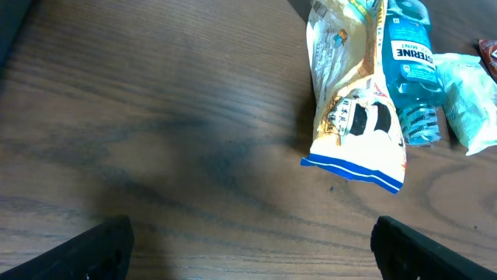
What distance lies between the yellow snack bag located at (353, 101) and the tips of the gripper?
a. 7.0 centimetres
b. 11.4 centimetres
=> b
